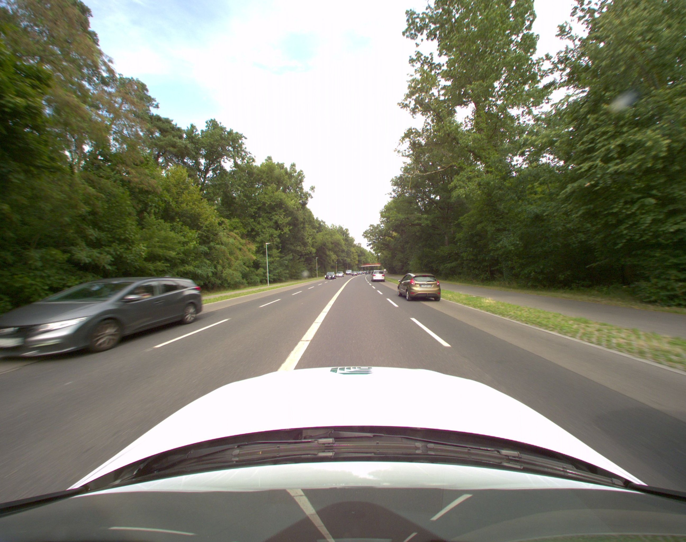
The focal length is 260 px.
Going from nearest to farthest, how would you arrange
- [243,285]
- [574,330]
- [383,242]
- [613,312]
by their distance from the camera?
[574,330] → [613,312] → [243,285] → [383,242]

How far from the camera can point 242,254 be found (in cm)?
2839

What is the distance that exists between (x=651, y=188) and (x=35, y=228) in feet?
87.0

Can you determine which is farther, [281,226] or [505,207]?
[281,226]

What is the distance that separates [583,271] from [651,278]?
28.6 ft

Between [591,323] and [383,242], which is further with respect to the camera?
[383,242]

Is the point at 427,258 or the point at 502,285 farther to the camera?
the point at 427,258

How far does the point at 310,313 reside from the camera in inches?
370

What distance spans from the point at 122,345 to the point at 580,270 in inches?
940

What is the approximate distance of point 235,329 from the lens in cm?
693

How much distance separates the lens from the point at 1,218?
9.49 m

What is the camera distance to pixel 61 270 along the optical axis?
12229 mm

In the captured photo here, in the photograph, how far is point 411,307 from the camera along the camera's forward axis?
1082cm

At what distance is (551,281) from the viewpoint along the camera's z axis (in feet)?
54.7

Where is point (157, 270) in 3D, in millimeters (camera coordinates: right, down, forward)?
(-12661, 85, 17100)

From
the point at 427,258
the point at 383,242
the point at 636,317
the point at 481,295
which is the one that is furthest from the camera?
the point at 383,242

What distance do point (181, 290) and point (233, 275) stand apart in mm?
18725

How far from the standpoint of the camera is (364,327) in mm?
6934

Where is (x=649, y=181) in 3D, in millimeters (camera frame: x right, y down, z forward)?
(10151, -2915, 8650)

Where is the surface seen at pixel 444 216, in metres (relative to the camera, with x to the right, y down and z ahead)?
(13.95, -7.50, 36.89)

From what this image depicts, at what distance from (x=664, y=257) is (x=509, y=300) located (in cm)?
500

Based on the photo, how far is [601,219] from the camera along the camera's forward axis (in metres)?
9.82

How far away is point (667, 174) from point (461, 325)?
9.80 m
